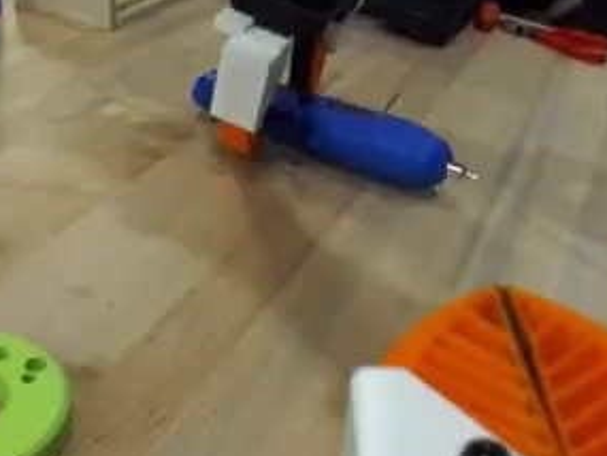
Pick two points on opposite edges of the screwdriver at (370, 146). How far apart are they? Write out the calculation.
True span ≈ 4.4 cm
Edges: (362, 173), (382, 114)
Span in pixels = √((382 − 362)² + (173 − 114)²) = 62 px
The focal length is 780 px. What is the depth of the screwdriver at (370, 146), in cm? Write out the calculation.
Distance from the camera = focal length × true span ÷ span in pixels = 780 × 4.4 ÷ 62 = 55.4 cm
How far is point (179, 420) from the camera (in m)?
0.368
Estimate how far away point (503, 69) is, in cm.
80.0
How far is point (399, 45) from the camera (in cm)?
80.8
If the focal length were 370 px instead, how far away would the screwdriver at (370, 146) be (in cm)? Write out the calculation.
Distance from the camera = focal length × true span ÷ span in pixels = 370 × 4.4 ÷ 62 = 26.3 cm
